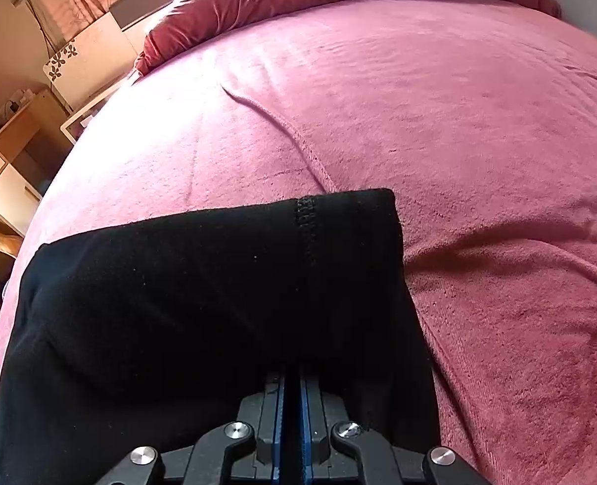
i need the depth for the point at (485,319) about 128 millimeters
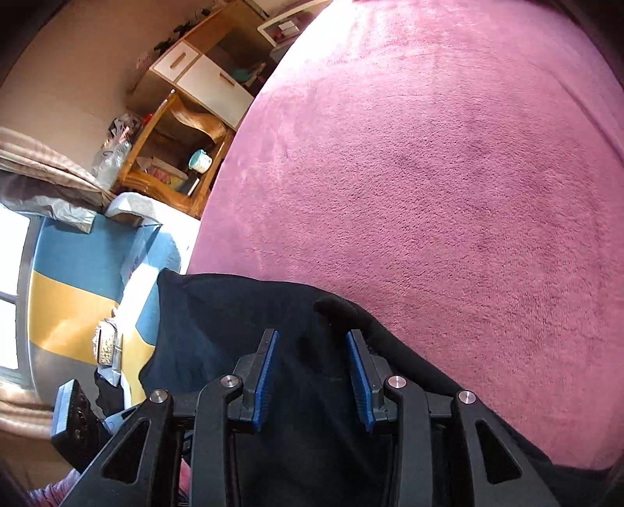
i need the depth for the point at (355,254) about 167 millimeters
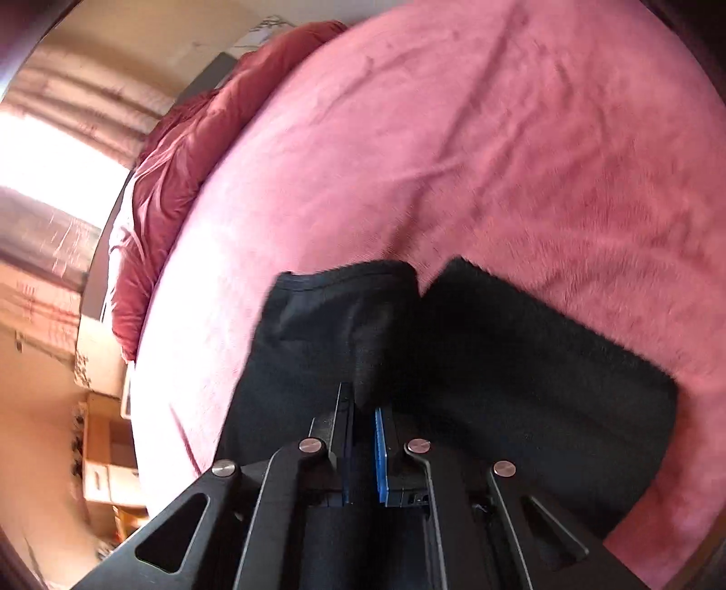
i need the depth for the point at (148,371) about 564 millimeters
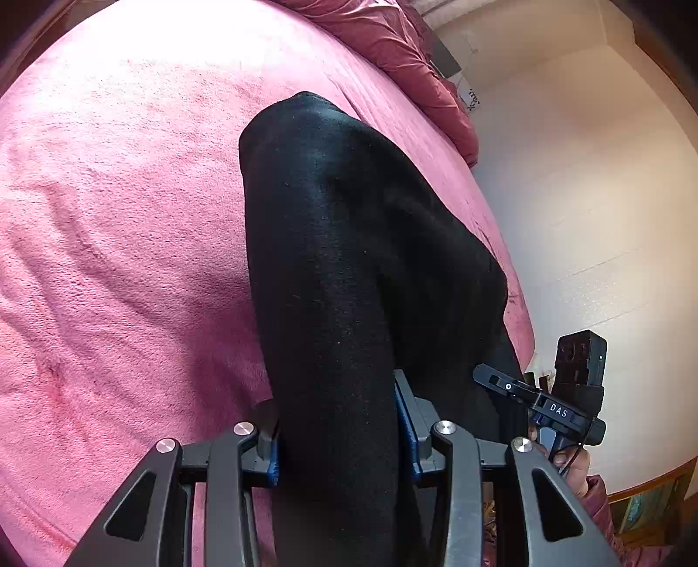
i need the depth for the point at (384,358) about 99 millimeters
